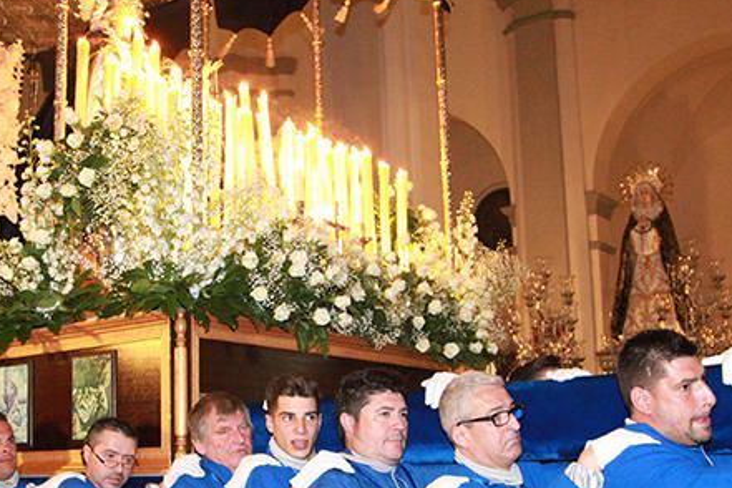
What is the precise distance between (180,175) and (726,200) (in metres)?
14.5

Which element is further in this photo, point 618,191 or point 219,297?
point 618,191

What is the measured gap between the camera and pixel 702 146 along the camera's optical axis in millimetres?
19085

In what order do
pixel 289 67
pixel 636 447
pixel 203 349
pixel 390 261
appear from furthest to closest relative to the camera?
1. pixel 289 67
2. pixel 390 261
3. pixel 203 349
4. pixel 636 447

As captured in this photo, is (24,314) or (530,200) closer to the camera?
(24,314)

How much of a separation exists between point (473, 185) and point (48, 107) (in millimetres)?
11332

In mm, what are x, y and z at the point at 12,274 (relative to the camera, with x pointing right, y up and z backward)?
(-2045, -171, -6038)

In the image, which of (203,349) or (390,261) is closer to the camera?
(203,349)

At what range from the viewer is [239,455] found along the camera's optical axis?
14.5 feet

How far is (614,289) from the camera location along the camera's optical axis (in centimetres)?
1589

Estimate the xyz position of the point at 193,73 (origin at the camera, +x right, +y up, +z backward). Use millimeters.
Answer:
(-1013, 995, -6300)

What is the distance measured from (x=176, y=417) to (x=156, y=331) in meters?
0.52

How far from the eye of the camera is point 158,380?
18.5 ft

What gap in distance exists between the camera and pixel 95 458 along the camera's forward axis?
4.50 m

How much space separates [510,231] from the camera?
19398 millimetres

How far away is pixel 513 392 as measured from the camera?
14.9 ft

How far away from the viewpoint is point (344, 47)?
13.3m

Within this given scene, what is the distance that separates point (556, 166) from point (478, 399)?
12482mm

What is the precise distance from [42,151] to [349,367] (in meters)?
2.31

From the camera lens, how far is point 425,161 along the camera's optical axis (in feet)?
44.9

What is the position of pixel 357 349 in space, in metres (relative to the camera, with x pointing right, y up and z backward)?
(-0.06, -0.66, -6.74)

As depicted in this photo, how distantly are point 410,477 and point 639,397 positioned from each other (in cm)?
100

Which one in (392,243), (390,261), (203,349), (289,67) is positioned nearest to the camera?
(203,349)
